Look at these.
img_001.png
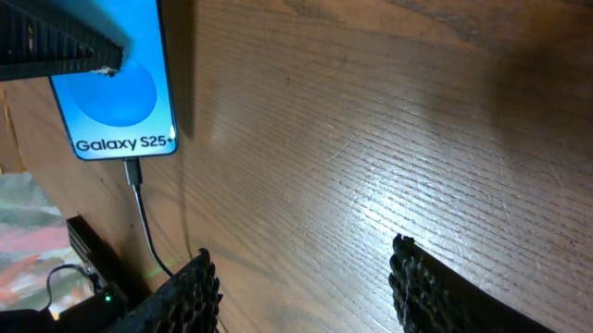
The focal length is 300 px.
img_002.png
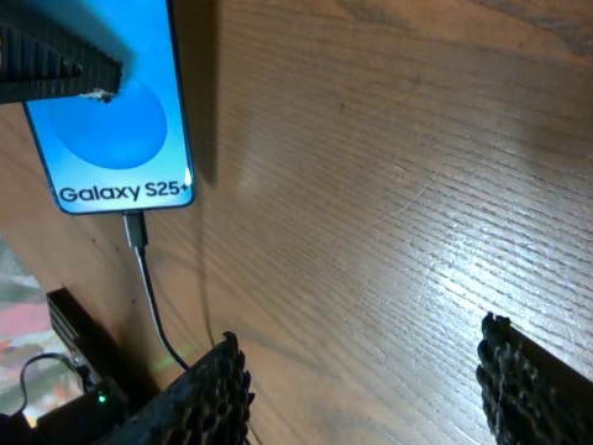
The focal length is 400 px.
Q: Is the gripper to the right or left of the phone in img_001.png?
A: right
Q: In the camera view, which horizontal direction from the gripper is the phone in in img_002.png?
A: left
